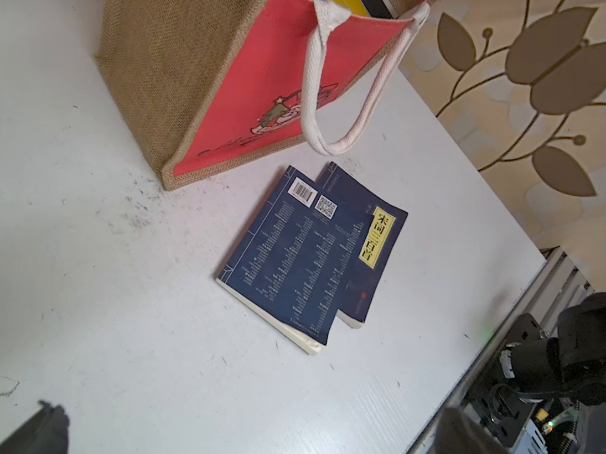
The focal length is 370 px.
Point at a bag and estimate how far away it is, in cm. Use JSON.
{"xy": [263, 76], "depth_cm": 32.3}
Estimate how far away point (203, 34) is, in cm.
30.2
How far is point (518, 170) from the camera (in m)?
0.691
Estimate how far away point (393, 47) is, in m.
0.371
